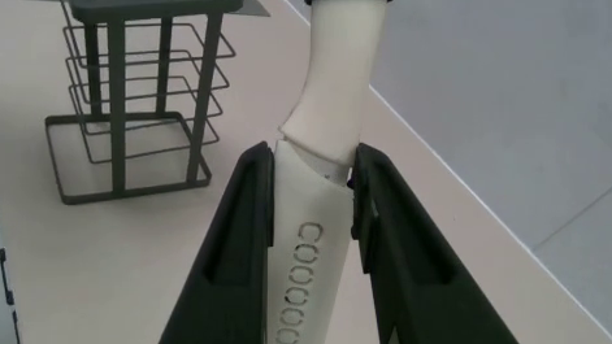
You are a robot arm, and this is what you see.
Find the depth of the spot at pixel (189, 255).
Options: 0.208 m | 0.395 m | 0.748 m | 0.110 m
0.395 m
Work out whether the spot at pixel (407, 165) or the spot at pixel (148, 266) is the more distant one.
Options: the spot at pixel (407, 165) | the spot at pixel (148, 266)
the spot at pixel (407, 165)
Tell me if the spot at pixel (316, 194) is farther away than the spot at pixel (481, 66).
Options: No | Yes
No
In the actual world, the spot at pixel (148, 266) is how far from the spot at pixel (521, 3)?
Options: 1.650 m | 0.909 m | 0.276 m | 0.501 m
0.501 m
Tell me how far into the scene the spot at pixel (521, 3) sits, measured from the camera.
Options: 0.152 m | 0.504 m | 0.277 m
0.504 m
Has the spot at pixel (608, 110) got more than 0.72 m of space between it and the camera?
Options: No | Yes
No
